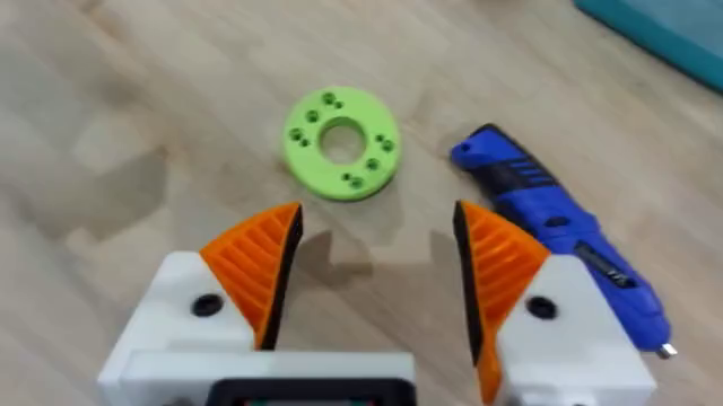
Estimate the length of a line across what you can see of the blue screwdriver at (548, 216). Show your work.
True size: about 18.7 cm
Endpoints: (467, 138), (670, 333)
Size in pixels = sqrt((670 - 467)^2 + (333 - 138)^2) = 281 px
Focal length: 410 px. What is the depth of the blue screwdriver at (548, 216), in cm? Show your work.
Distance from the camera = focal length * true size / size in pixels = 410 * 18.7 / 281 = 27.3 cm
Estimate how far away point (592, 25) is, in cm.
37.5
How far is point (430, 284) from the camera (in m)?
0.32
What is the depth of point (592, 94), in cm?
36.2
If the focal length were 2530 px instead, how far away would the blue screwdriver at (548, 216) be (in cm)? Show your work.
Distance from the camera = focal length * true size / size in pixels = 2530 * 18.7 / 281 = 168.4 cm
